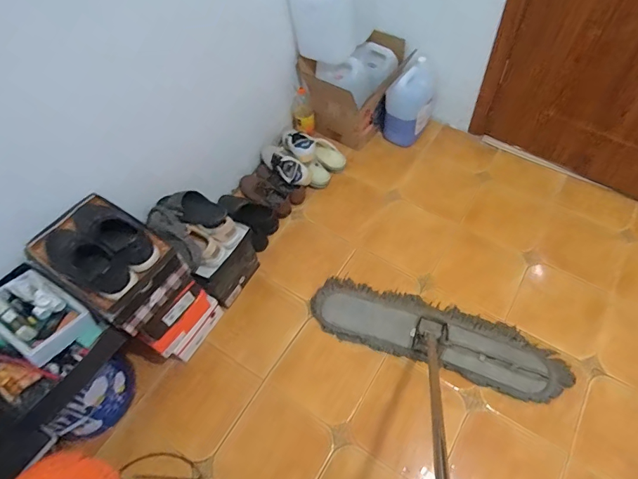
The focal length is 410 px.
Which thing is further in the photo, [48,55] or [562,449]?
[562,449]

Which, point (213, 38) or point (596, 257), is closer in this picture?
point (213, 38)

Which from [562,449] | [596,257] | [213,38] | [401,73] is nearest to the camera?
[562,449]

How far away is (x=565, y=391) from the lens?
1.286 meters

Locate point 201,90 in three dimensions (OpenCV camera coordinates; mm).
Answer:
(-404, -515, 1433)

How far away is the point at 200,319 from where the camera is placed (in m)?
1.378

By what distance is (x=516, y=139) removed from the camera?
1.743 meters

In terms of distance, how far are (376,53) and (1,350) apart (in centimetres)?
157.4

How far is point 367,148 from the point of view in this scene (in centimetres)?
187.1

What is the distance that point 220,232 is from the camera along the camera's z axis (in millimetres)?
1353

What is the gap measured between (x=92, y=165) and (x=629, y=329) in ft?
5.838

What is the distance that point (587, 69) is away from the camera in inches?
53.63

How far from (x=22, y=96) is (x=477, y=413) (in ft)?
4.710

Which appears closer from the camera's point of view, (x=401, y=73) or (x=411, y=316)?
(x=411, y=316)

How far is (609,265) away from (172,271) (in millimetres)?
1499

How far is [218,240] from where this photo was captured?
1342 mm

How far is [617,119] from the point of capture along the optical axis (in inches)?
54.38

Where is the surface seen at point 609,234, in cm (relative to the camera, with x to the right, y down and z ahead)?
(112.4, -1.8, 153.3)

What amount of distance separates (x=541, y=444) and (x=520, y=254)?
0.648m

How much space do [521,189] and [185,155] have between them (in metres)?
1.352

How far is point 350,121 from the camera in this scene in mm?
1778

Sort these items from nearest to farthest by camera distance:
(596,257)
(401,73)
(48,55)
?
(48,55) < (596,257) < (401,73)

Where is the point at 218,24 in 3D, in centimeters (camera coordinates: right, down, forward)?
(-32.8, -70.5, 134.2)
